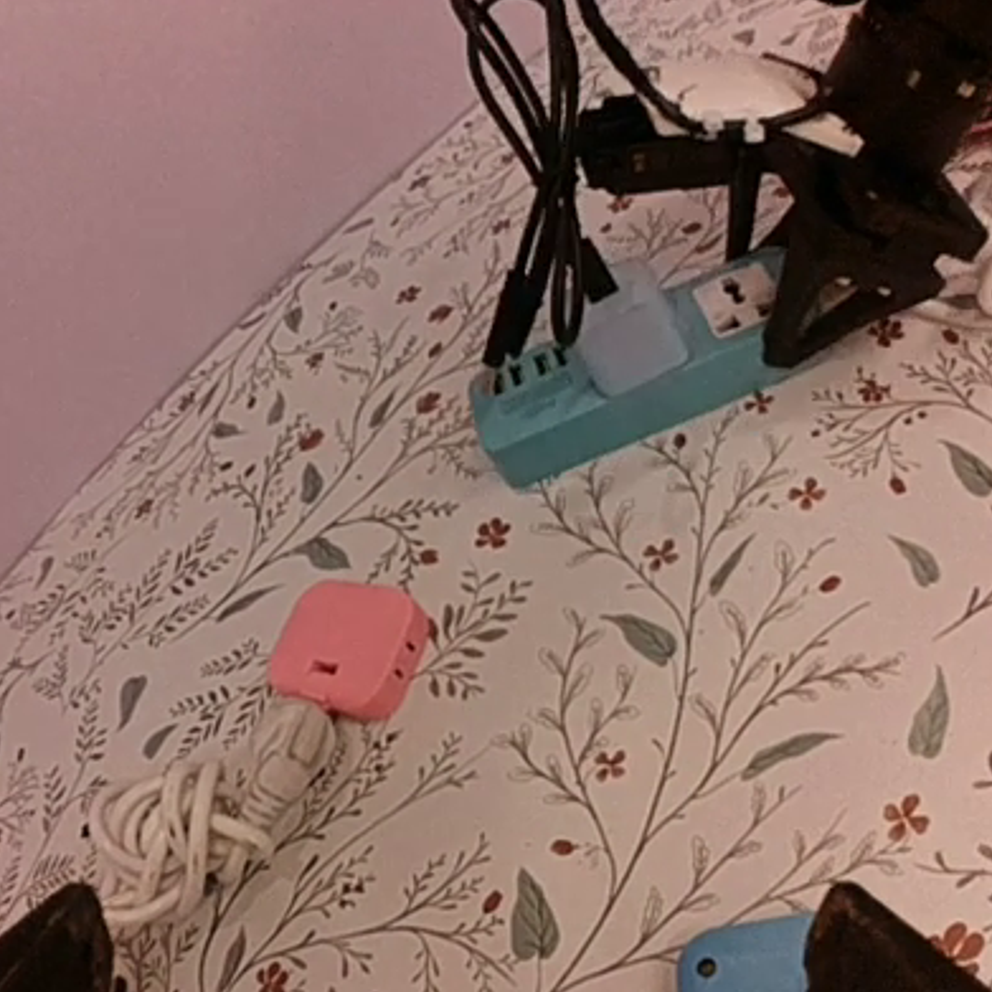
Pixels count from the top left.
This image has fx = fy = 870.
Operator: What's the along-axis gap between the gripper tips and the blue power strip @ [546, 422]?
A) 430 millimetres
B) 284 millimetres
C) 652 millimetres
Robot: B)
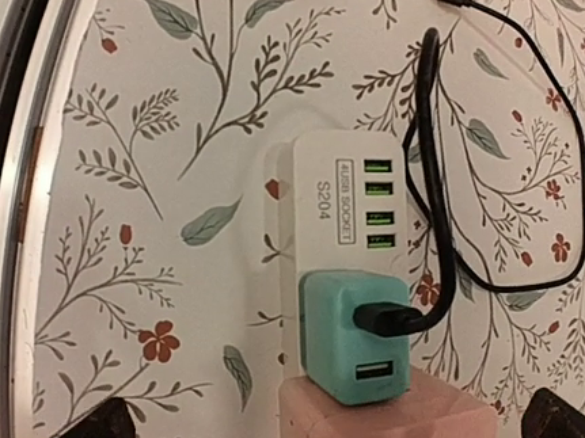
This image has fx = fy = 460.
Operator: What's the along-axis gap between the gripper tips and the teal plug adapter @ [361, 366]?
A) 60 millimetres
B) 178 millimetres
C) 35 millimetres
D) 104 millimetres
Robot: C)
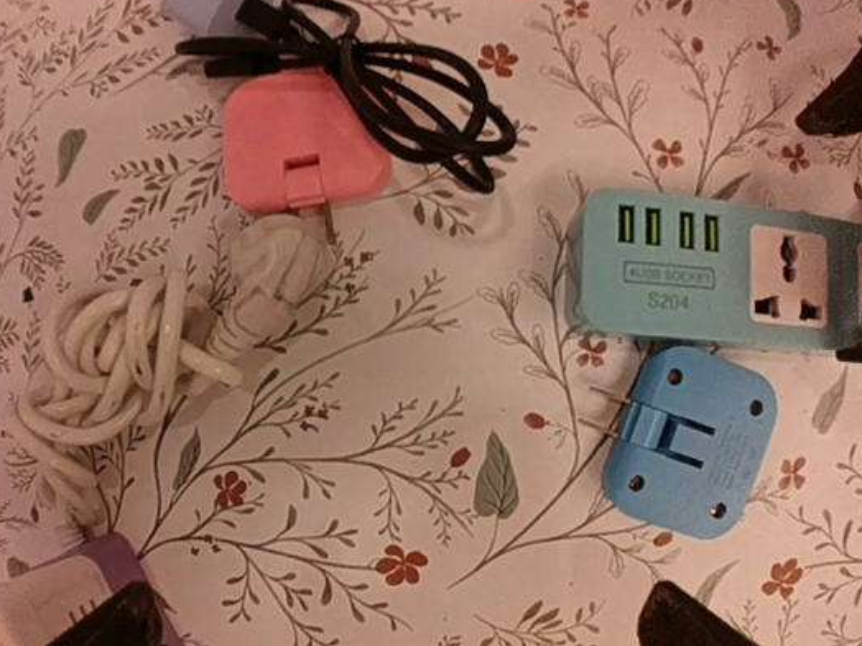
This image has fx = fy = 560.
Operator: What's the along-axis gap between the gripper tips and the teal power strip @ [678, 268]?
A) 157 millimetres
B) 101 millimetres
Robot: B)
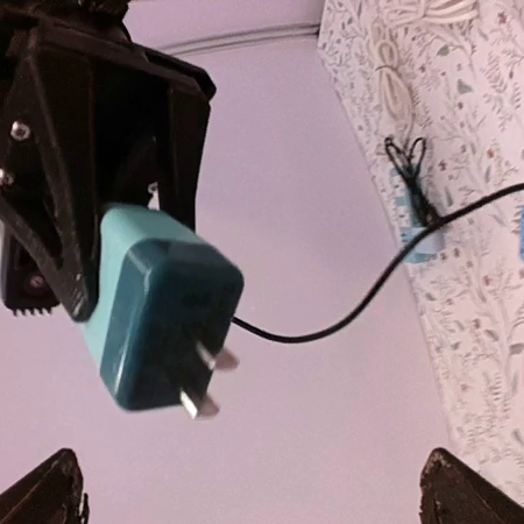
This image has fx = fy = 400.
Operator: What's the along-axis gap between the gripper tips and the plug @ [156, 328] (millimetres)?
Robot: 8 millimetres
